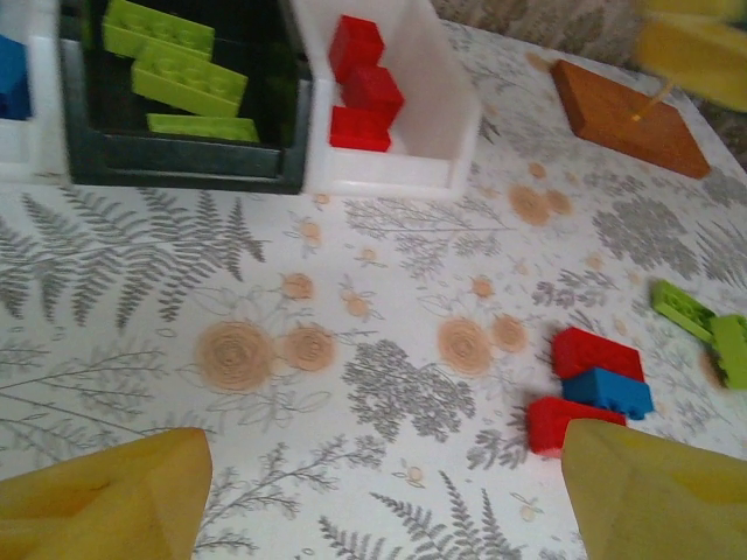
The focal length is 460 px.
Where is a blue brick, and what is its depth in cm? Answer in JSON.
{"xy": [598, 387], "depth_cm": 28.9}
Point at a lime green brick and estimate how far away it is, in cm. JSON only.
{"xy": [169, 76], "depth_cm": 28.4}
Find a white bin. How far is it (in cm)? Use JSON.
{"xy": [426, 162], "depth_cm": 31.0}
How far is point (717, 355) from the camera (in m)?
0.404
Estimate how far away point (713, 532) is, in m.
0.055
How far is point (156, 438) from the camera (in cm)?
8.5
